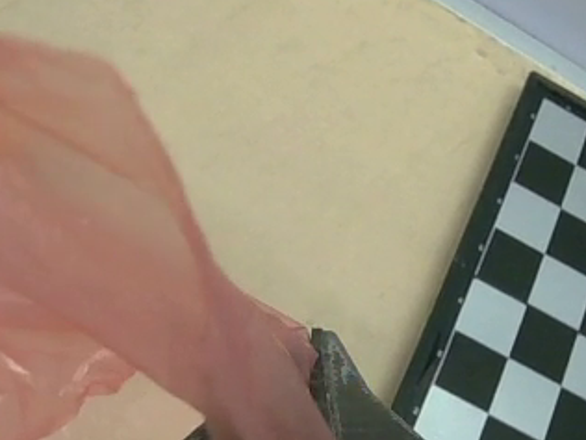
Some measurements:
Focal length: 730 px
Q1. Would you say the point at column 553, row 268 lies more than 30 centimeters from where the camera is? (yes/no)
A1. yes

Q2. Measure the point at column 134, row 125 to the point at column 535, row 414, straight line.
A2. about 28.4 centimeters

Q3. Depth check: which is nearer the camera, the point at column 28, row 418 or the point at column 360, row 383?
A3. the point at column 360, row 383

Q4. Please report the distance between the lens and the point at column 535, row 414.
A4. about 40.3 centimeters

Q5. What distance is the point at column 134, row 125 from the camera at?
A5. about 43.3 centimeters

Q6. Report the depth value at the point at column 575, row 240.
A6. about 45.2 centimeters

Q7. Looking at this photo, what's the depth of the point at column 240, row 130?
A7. about 45.6 centimeters

